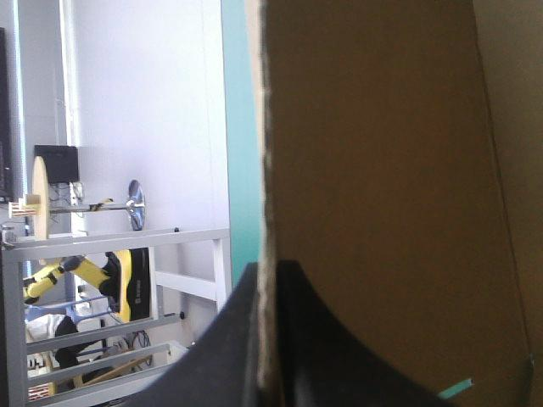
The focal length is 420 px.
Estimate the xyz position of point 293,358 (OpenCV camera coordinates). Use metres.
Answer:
(0.004, 0.030, 0.073)

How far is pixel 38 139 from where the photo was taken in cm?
390.7

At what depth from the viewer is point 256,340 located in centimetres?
7.9

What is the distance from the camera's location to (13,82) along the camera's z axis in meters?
3.847

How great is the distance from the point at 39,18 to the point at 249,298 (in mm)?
4722

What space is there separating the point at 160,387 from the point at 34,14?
4.750 meters

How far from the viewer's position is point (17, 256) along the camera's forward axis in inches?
49.09

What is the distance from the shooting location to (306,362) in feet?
0.230

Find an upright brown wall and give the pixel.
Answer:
(382, 170)

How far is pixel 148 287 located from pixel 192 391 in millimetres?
2550

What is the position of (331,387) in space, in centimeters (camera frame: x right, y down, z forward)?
(0.9, 3.0, 6.2)

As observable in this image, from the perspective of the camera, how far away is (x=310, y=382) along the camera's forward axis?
6.3 cm

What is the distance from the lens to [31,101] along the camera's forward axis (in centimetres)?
390.4

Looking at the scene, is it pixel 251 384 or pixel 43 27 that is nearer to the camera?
pixel 251 384

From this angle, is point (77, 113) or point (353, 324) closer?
point (353, 324)

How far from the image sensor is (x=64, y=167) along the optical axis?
3914 mm

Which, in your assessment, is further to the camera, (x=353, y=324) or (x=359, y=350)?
(x=353, y=324)
